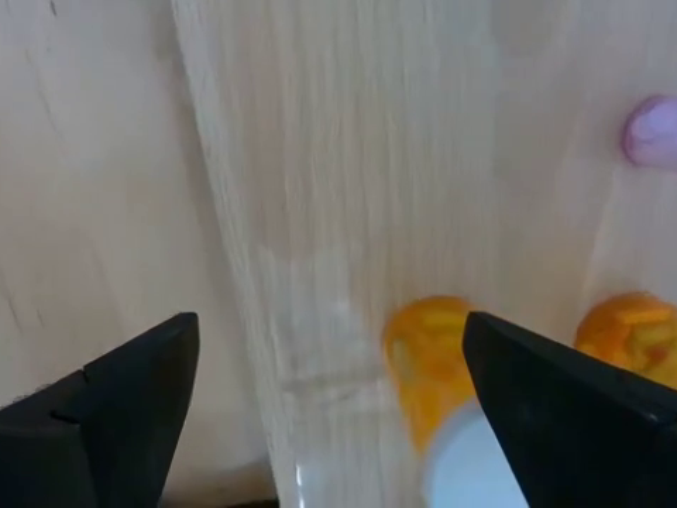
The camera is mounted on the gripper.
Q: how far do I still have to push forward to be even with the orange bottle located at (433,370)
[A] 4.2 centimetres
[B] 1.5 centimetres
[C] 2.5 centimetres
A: [C] 2.5 centimetres
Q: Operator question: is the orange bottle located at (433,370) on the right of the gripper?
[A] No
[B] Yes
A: [B] Yes
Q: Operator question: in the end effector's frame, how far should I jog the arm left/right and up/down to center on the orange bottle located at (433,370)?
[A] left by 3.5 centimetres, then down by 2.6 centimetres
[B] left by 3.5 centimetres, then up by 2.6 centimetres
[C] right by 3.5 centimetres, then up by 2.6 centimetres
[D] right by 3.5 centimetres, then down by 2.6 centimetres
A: [D] right by 3.5 centimetres, then down by 2.6 centimetres
